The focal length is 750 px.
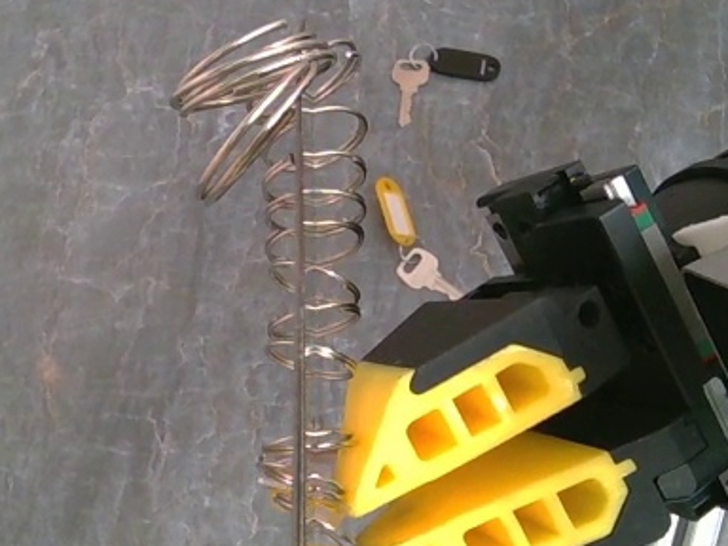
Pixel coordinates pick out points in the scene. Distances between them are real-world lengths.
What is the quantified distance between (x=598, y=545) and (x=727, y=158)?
0.114 meters

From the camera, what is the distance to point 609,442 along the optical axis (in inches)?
7.05

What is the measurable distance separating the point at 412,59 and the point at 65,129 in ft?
0.813

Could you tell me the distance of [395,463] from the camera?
6.81 inches

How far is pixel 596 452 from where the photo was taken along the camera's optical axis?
0.177 m

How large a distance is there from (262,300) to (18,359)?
0.522 ft

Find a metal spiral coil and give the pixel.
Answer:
(306, 327)

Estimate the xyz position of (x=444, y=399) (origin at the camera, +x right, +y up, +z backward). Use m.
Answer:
(0.018, -0.029, -0.172)

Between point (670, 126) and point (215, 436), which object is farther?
point (670, 126)

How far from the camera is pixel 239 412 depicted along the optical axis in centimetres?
44.0

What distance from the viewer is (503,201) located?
8.18 inches

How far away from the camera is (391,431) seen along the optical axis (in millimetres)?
171

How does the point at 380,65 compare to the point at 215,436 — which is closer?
the point at 215,436

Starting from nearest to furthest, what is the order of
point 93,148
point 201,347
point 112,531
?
1. point 112,531
2. point 201,347
3. point 93,148

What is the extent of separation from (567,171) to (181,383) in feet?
1.022

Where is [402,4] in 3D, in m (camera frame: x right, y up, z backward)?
(0.027, 0.193, -0.552)

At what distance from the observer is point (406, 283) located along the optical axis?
0.473 meters

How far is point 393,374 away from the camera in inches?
6.89
